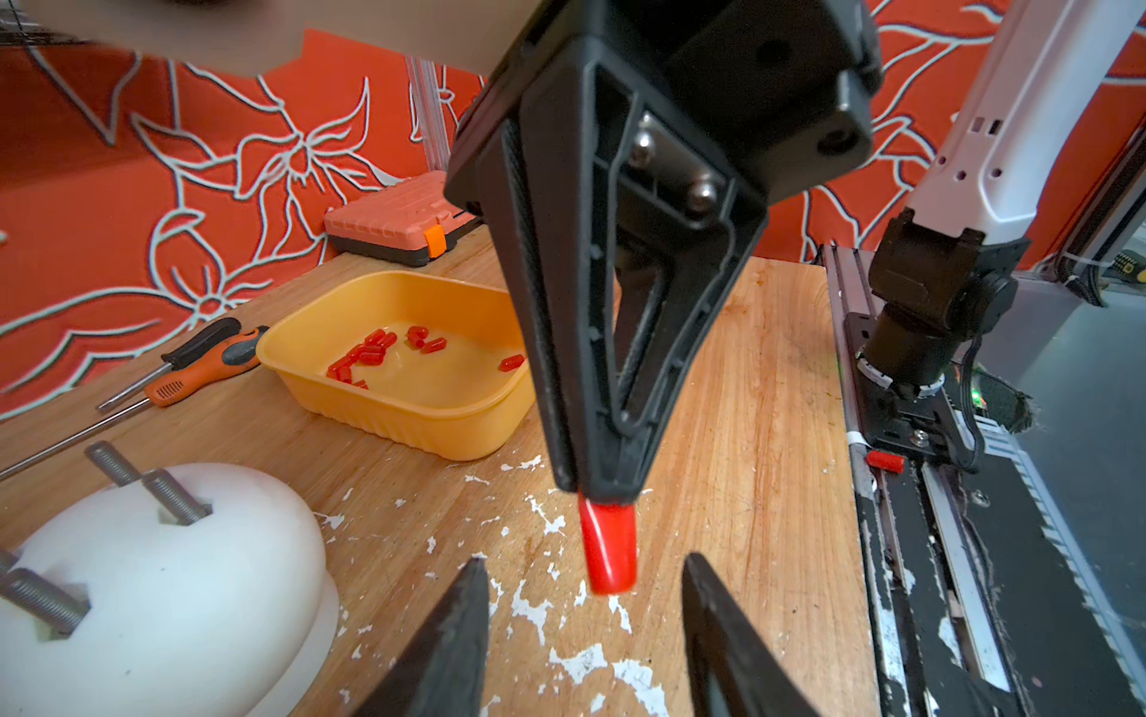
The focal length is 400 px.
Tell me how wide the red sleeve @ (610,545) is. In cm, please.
Approximately 1.2 centimeters
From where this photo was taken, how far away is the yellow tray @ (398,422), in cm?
Approximately 31.0 centimeters
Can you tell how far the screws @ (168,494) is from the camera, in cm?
Approximately 16.3 centimeters
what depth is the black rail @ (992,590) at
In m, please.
Approximately 0.247 meters
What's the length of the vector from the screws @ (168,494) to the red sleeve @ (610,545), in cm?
Approximately 19.1 centimeters
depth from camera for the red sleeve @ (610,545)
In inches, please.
Approximately 3.3 inches
